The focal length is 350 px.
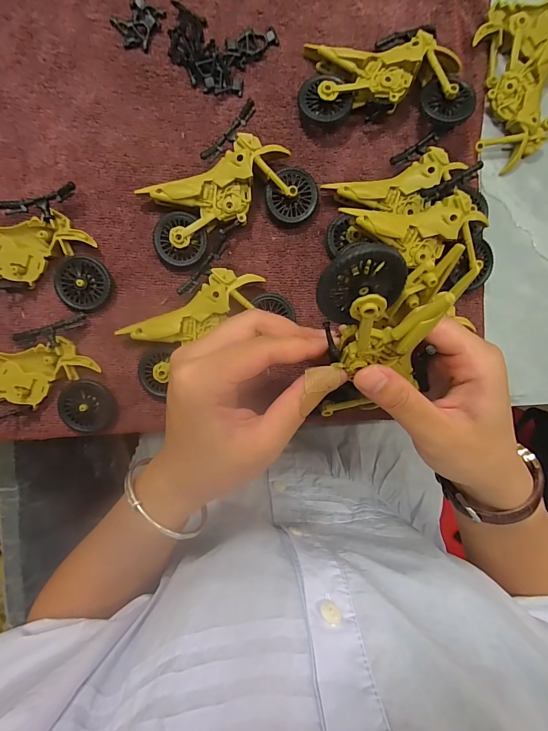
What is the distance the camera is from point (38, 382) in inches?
9.79

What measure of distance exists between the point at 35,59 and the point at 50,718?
37.7 centimetres

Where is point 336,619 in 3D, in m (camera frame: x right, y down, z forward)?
(0.032, 0.130, 0.182)

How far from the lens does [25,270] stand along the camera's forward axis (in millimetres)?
245

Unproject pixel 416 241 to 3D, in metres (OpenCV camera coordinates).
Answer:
(0.097, -0.084, 0.241)

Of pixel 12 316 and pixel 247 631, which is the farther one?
pixel 12 316

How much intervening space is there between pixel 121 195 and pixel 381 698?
32.4cm

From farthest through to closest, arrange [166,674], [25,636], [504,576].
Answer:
[504,576], [25,636], [166,674]

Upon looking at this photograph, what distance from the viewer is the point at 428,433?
0.175 metres

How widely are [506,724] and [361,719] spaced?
59mm

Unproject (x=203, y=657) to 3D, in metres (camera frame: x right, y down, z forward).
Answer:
(-0.033, 0.136, 0.165)

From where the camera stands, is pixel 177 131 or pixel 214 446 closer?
pixel 214 446

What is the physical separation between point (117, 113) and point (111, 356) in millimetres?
170

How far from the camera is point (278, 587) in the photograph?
0.196 metres

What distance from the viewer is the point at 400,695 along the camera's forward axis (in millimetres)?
156

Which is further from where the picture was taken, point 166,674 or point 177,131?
point 177,131

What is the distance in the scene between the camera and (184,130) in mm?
252

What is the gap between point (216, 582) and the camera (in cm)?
20.3

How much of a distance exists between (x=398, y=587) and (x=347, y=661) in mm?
51

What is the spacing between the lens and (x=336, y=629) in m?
0.178

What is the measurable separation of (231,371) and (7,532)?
35.9cm

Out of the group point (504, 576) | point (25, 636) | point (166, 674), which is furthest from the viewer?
point (504, 576)

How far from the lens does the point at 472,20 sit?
10.20 inches
